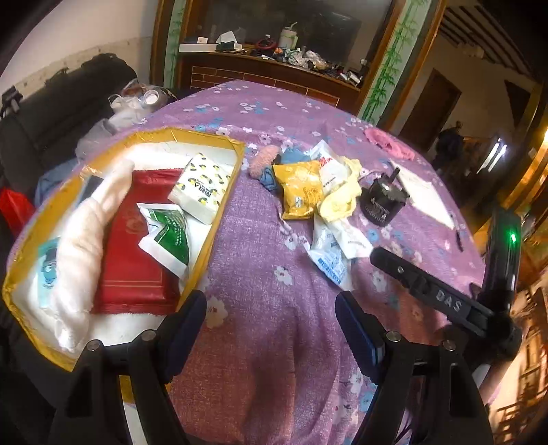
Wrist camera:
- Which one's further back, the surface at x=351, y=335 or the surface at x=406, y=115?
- the surface at x=406, y=115
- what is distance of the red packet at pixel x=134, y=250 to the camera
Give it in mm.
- 148 millimetres
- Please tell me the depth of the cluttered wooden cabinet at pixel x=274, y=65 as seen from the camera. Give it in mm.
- 933 millimetres
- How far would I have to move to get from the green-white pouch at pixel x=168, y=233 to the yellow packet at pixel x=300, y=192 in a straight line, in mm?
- 153 millimetres
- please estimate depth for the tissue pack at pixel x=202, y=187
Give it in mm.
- 200 millimetres
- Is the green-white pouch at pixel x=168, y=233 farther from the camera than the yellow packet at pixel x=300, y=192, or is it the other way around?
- the yellow packet
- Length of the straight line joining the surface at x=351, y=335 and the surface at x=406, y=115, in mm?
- 4771 millimetres
